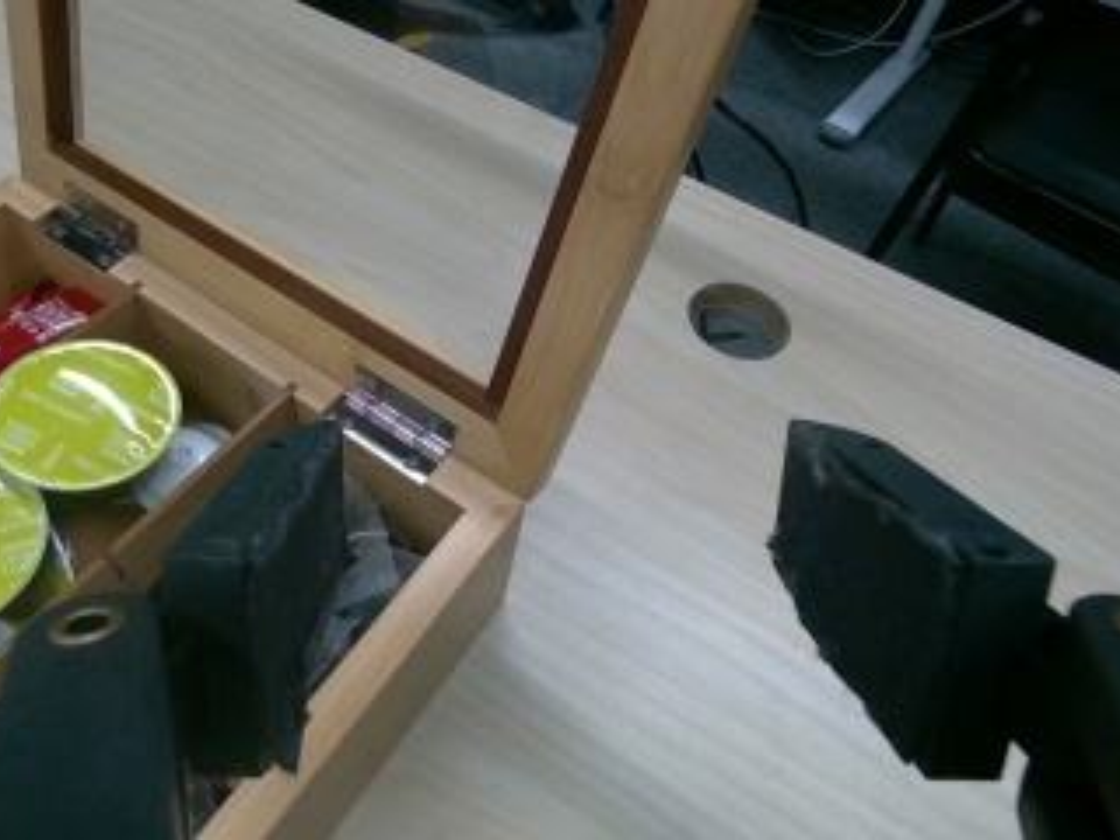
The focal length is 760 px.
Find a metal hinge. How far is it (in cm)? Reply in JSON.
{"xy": [390, 421], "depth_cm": 23.0}
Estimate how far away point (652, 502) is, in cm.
30.6
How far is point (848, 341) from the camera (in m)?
0.366
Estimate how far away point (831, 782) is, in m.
0.250
